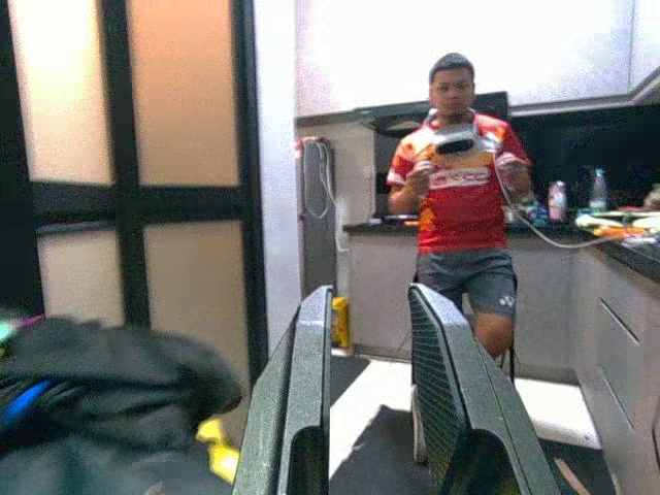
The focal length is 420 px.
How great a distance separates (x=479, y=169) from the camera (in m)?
1.457

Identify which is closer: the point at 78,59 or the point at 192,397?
the point at 192,397

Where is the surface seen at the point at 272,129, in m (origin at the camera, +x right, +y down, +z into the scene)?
(-0.159, -0.311, 1.174)

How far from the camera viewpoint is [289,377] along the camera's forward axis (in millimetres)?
77

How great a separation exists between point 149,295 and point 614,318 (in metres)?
1.314

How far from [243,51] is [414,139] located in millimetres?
733

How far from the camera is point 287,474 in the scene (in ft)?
0.210

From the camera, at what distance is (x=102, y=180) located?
820 mm

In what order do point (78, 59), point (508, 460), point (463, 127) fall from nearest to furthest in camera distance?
point (508, 460) < point (78, 59) < point (463, 127)

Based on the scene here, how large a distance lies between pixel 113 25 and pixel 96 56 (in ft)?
0.250

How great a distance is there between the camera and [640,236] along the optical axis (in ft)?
3.643

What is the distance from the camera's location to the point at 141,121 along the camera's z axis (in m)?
0.873

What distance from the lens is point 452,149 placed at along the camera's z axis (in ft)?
4.783

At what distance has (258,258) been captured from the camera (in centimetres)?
112.5

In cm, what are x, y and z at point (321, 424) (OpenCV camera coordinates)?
(-0.1, 3.0, 6.9)

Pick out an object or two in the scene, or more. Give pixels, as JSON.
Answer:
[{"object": "person", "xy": [461, 197]}]

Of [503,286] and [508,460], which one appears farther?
[503,286]

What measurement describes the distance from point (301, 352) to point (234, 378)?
0.864 feet
